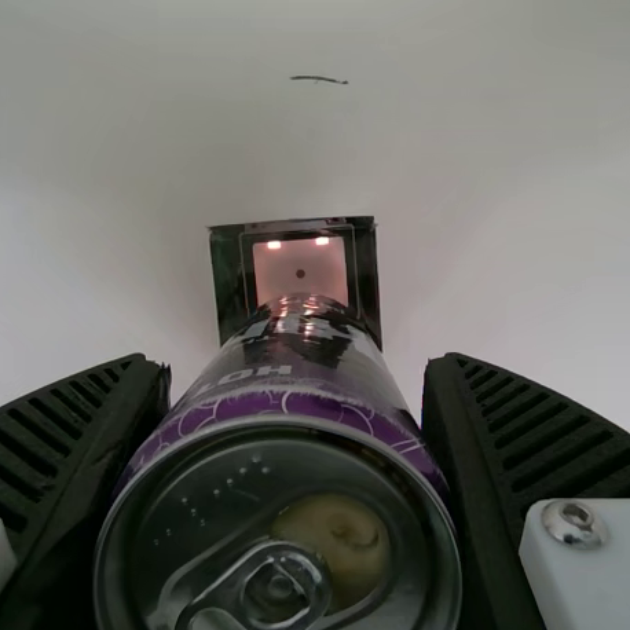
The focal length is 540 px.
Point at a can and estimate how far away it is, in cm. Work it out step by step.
Pixel: (275, 526)
Opposite edges: (123, 477), (440, 477)
Size in pixels = 440 - 123 = 317 px
Real size: about 5.1 cm
Depth = focal length * real size / size in pixels = 540 * 5.1 / 317 = 8.7 cm
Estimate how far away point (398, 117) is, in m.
0.220
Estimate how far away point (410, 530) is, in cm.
8.6
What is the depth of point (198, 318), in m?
0.233
